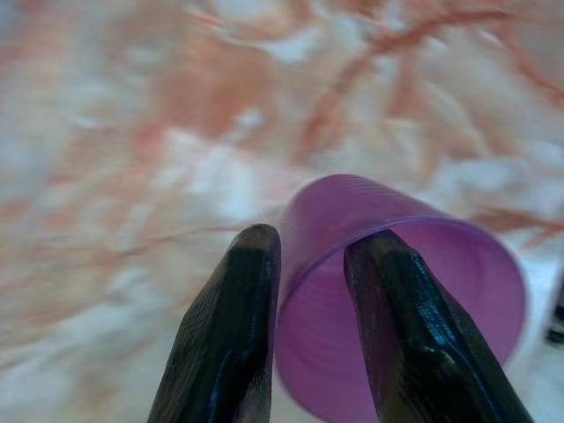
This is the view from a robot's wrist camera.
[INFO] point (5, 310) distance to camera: 26.1 cm
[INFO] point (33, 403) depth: 23.0 cm
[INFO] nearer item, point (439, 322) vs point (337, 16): Point (439, 322)
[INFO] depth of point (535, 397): 15.5 cm
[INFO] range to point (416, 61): 23.5 cm
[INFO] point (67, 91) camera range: 32.5 cm
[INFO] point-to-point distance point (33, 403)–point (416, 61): 33.3 cm
